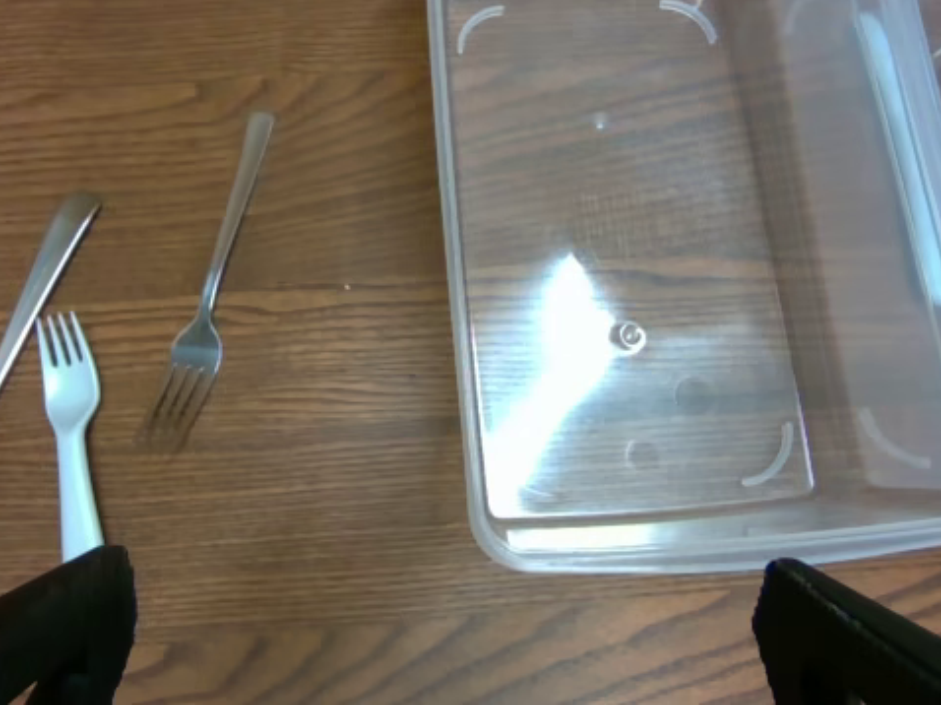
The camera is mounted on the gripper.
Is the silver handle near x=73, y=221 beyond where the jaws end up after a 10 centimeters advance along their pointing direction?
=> yes
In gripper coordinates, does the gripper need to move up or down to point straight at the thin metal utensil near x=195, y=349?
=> down
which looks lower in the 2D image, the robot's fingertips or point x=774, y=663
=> point x=774, y=663
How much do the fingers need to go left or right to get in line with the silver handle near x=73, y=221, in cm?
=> left by 18.9 centimeters
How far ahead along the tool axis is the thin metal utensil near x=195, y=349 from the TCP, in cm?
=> 20.7 centimeters
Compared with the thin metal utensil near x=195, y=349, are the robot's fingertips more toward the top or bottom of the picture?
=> bottom
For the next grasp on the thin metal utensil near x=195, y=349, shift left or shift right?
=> left
